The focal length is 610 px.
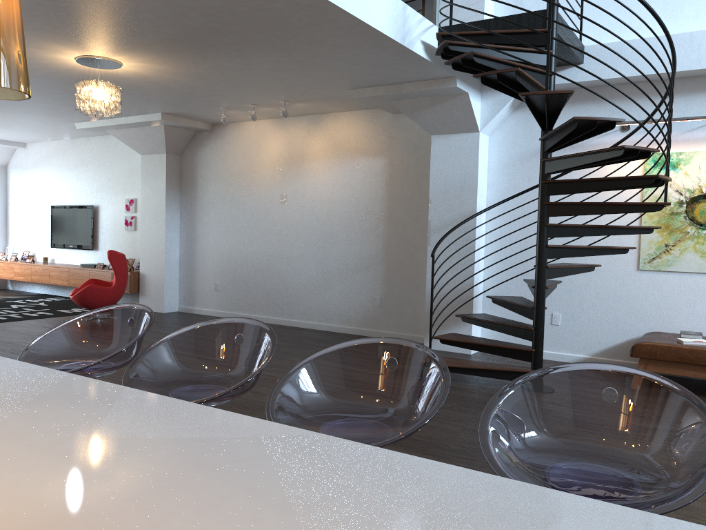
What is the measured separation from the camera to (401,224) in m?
7.83

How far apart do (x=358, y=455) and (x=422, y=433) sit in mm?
2983

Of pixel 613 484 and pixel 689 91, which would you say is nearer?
pixel 613 484

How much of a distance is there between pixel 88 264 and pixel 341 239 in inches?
206

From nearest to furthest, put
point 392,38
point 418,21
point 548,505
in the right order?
1. point 548,505
2. point 392,38
3. point 418,21

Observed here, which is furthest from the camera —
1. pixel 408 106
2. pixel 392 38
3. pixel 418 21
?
pixel 408 106

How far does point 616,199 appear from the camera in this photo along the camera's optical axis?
6463 mm

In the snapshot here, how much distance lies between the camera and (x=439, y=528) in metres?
1.00

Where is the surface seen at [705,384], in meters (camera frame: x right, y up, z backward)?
(3.38, -1.15, -5.87)

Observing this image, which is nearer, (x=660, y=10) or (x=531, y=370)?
(x=531, y=370)

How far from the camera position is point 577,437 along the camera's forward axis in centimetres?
160

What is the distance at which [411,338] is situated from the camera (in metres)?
7.78

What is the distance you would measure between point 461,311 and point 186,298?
4894mm

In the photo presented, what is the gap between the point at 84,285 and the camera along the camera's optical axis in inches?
365

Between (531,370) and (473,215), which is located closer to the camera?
(531,370)

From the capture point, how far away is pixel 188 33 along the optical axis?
16.9 ft

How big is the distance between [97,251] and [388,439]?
1078cm

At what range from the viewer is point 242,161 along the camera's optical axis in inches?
364

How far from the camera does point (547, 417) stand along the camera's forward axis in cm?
162

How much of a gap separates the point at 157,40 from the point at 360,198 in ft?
11.5

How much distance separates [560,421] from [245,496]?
2.96 ft

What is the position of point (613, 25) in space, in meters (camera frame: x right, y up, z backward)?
(2.74, 2.51, -6.43)

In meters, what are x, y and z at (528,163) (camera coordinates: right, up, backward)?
(1.99, 1.15, -6.94)
